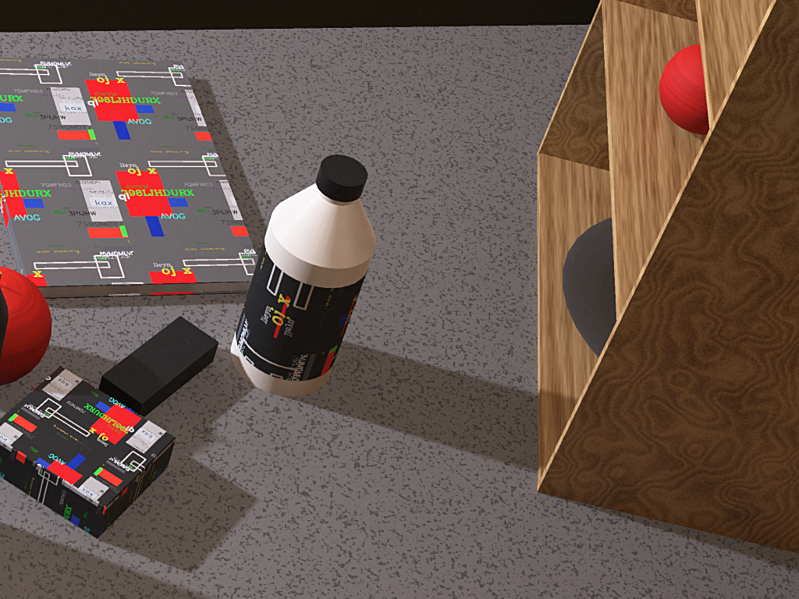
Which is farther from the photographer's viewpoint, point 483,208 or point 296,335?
point 483,208

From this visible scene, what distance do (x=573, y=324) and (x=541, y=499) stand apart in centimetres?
17.5

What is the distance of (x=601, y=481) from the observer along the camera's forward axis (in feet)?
4.228

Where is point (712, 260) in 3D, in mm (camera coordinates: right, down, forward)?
(184, -23, 1161)

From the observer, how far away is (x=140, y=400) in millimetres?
1234

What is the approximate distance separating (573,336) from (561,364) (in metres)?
0.034

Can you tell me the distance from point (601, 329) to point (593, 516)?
16.7 centimetres

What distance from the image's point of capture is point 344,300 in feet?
4.107

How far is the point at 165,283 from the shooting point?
1.329 metres

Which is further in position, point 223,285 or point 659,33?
point 659,33

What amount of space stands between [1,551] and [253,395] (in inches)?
8.57

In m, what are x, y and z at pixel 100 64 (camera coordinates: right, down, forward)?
(-0.225, -0.177, 1.484)

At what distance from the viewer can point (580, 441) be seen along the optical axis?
1.265 metres

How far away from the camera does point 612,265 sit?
147.1 centimetres

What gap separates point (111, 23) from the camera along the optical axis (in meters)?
1.969

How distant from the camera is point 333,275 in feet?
4.031

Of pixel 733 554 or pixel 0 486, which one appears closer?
pixel 0 486
